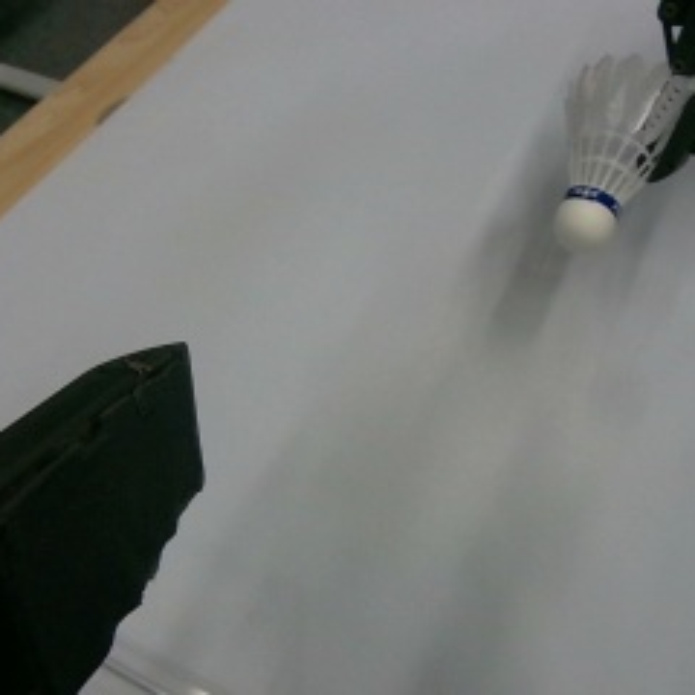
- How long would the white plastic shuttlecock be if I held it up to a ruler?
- around 8.8 cm
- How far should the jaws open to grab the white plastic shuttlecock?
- Maybe 4.0 cm.
